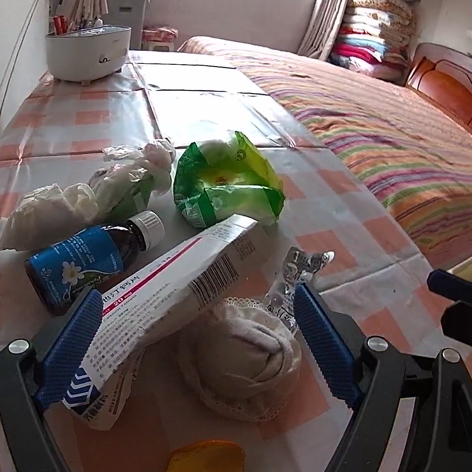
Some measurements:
Compute the depth of the bottle near (98, 252) in camera coordinates. I need it in inches.
7.5
the bottle near (98, 252), width
I need it in inches.
1.5
The striped cover near (437, 206) from the bottle near (98, 252), distance in inches?
22.8
Need depth of the striped cover near (437, 206) from the camera. I need it in inches.
16.2
